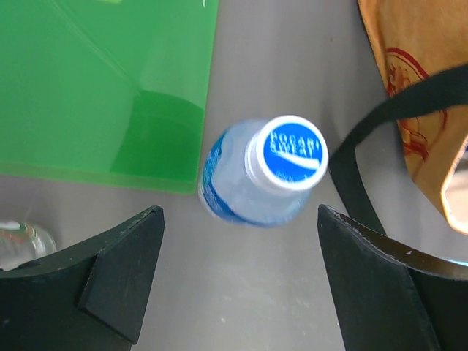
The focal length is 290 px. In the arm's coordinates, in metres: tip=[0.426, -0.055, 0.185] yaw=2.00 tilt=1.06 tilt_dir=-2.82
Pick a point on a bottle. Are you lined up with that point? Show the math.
Bottle: pixel (264, 166)
Where the gripper would land if lowered straight down: (239, 212)
Offset right in the image: about 0.001 m
Offset up in the image: about 0.016 m
Image right, in the arm's axes = (cos(yaw), sin(yaw)) = (cos(2.00), sin(2.00)) = (-0.416, 0.909)
Image up, in the arm's axes = (-sin(yaw), cos(yaw)) = (-0.909, -0.416)
Move = offset right * image right + offset up * image up = 0.001 * (-0.416, 0.909) + 0.016 * (-0.909, -0.416) = (-0.015, -0.006) m
New position = tip + move = (0.426, -0.055) + (-0.015, -0.006) = (0.411, -0.061) m
Distance to move = sqrt((-0.015)^2 + (-0.006)^2) = 0.016 m
Lined up (within 0.02 m)? 0.016 < 0.02, so yes
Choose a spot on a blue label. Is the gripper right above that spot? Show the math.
Blue label: pixel (293, 149)
Where the gripper would land if lowered straight down: (239, 212)
Offset right in the image: about 0.012 m
Offset up in the image: about 0.022 m
Image right, in the arm's axes = (cos(yaw), sin(yaw)) = (cos(2.00), sin(2.00)) = (-0.416, 0.909)
Image up, in the arm's axes = (-sin(yaw), cos(yaw)) = (-0.909, -0.416)
Move = offset right * image right + offset up * image up = 0.012 * (-0.416, 0.909) + 0.022 * (-0.909, -0.416) = (-0.025, 0.002) m
New position = tip + move = (0.426, -0.055) + (-0.025, 0.002) = (0.401, -0.053) m
Distance to move = sqrt((-0.025)^2 + 0.002^2) = 0.025 m
Lined up (within 0.02 m)? 0.025 >= 0.02, so no
